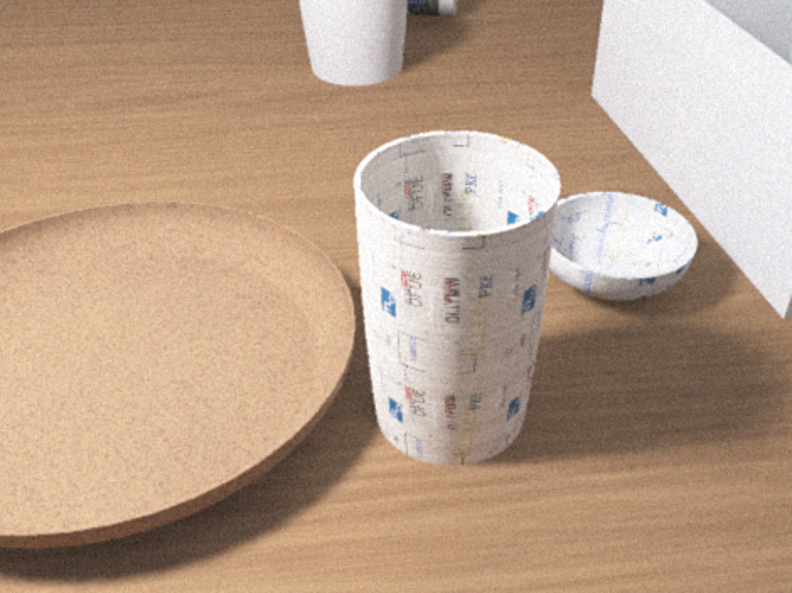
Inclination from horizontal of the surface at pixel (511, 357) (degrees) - 88°
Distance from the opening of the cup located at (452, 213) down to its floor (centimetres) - 13.6 centimeters
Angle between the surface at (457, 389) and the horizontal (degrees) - 87°
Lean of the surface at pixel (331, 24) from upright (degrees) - 4°
